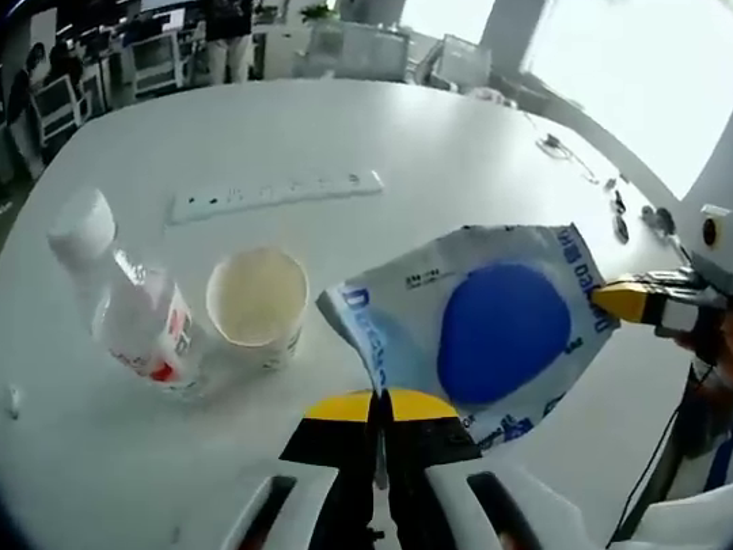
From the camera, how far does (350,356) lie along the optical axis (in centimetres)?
24.1

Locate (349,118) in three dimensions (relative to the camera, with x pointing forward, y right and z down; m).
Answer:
(0.541, -0.037, -0.326)

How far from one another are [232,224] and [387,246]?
7.23 inches

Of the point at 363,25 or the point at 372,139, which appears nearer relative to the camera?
the point at 372,139

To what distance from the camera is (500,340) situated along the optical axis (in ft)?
0.475

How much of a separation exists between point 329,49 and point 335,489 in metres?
2.120

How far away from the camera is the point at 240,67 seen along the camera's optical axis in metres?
1.778

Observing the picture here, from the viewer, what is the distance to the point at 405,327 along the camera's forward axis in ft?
0.465

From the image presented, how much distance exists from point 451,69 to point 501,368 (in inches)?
79.55

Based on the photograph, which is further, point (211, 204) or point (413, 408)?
point (211, 204)

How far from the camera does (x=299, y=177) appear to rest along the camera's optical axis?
382mm

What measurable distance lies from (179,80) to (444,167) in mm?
2422

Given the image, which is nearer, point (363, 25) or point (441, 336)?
point (441, 336)

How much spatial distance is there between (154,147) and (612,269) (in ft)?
2.990

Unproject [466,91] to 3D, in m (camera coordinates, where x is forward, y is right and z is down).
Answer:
(1.577, 0.670, -1.235)

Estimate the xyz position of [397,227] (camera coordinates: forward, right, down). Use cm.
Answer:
(35.3, 3.8, -5.9)

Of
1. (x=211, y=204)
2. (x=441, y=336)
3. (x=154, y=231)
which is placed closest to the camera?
(x=441, y=336)

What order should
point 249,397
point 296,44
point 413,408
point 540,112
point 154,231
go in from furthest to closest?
point 296,44 → point 540,112 → point 154,231 → point 249,397 → point 413,408

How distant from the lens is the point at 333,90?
66.1 centimetres

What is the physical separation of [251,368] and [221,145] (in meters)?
0.384

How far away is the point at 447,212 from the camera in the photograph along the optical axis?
1.294 ft

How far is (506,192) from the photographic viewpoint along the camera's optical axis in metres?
0.477

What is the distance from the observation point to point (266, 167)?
0.386 meters
